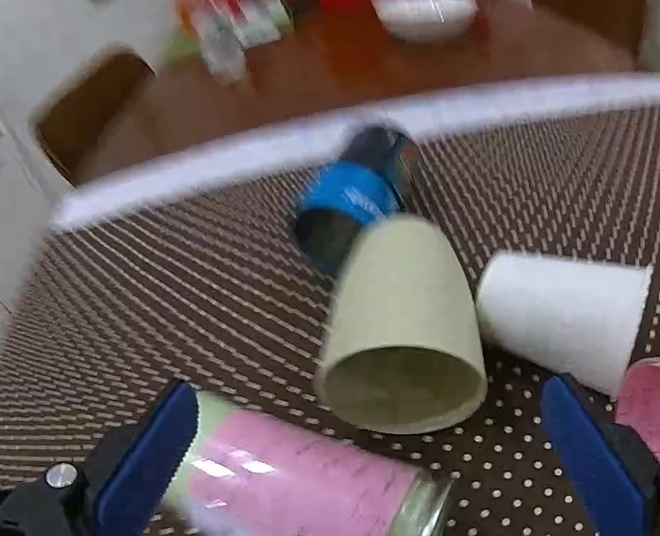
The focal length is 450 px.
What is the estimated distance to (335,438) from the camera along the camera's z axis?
0.765 ft

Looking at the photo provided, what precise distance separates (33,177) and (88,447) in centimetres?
140.0

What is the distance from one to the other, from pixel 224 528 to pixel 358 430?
99 millimetres

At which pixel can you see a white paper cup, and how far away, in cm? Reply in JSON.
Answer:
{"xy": [564, 317], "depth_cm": 19.4}

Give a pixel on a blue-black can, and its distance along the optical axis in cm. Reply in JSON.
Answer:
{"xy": [353, 198], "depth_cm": 28.3}

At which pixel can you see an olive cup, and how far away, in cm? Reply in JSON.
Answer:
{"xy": [400, 324], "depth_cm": 18.6}

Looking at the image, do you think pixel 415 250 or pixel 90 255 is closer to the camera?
pixel 415 250

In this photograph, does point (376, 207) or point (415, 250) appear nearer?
point (415, 250)

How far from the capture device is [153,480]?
8.5 centimetres

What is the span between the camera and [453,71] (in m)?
0.538

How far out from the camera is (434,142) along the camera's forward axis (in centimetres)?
41.9

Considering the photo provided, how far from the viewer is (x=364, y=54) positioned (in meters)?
0.640

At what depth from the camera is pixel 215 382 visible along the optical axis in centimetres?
27.6

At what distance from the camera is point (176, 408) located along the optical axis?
0.100m

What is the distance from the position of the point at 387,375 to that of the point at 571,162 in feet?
0.880

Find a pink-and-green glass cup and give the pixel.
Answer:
(306,505)

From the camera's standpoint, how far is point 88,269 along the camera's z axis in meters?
0.392

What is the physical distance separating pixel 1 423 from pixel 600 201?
52.7cm

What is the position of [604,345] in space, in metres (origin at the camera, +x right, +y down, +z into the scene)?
(0.127, 0.037, 0.177)

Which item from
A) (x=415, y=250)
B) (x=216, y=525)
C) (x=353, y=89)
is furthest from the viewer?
(x=353, y=89)

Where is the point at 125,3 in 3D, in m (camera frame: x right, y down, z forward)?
(-0.577, -0.712, 0.973)
